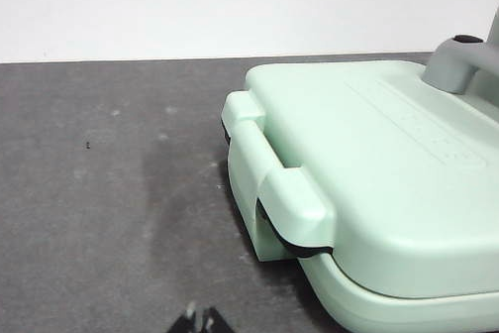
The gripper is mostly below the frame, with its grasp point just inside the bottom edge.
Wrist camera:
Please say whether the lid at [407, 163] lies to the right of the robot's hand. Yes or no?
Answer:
yes
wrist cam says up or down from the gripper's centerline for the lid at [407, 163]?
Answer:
Up, in its own frame.
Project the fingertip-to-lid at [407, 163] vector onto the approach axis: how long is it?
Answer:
Roughly 139 mm.
